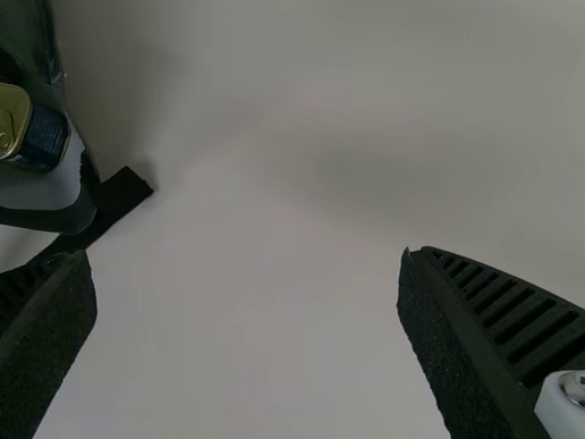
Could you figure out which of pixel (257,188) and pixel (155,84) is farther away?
Pixel (155,84)
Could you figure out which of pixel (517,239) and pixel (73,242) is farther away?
Pixel (73,242)
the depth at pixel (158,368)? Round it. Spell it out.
Twenty-eight centimetres
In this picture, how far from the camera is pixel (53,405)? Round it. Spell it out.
Twenty-nine centimetres
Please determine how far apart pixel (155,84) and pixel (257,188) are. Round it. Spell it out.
Thirteen centimetres
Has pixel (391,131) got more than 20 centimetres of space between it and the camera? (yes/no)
Yes
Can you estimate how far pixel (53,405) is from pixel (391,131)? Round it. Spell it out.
Twenty-nine centimetres
